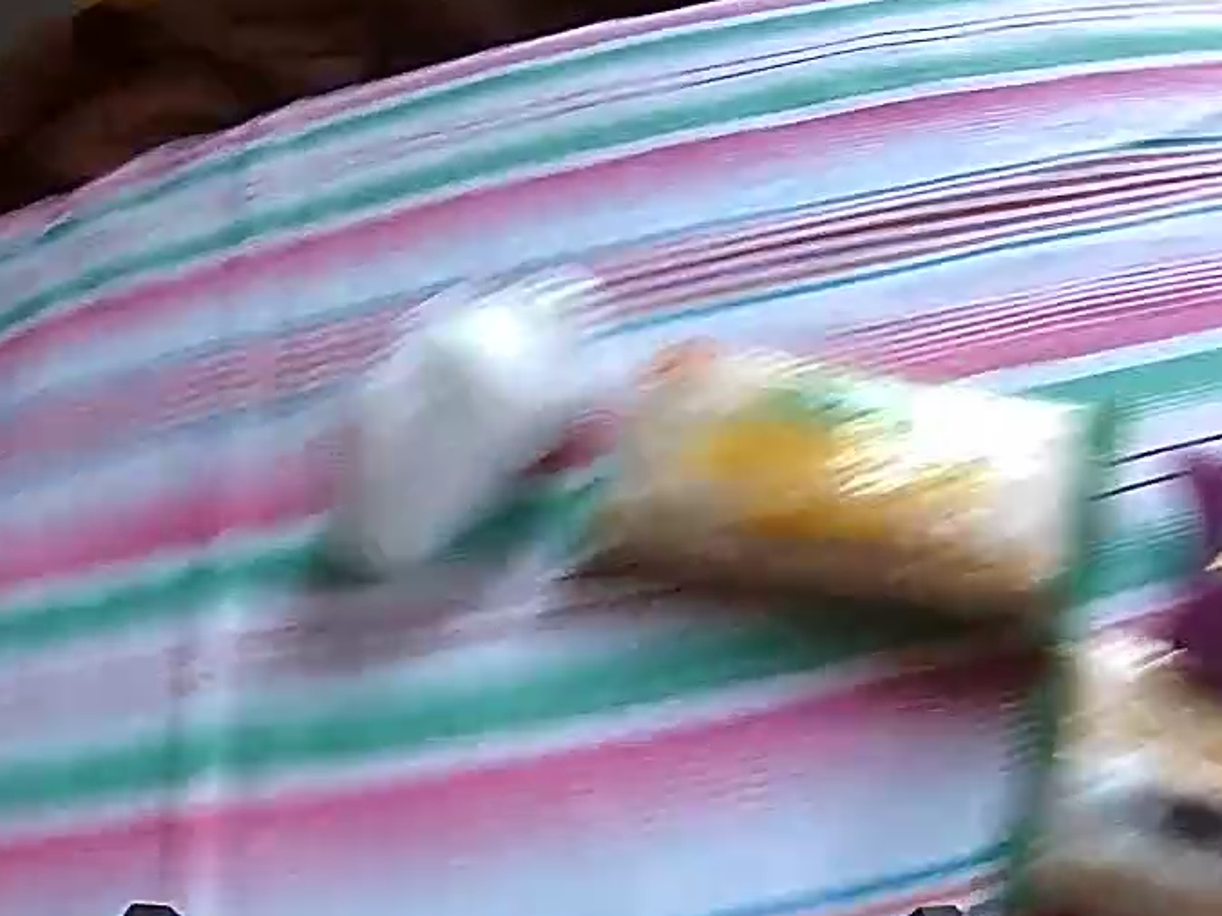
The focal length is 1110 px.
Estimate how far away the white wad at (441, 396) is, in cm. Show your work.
Actual size ≈ 4.2 cm
Opposite edges: (388, 340), (522, 482)
Size in the image = √((522 - 388)² + (482 - 340)²) = 195 px
Distance = focal length × actual size / size in the image = 1110 × 4.2 / 195 = 23.9 cm
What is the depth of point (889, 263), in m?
0.26
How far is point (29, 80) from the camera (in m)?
0.53
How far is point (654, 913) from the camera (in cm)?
19.2
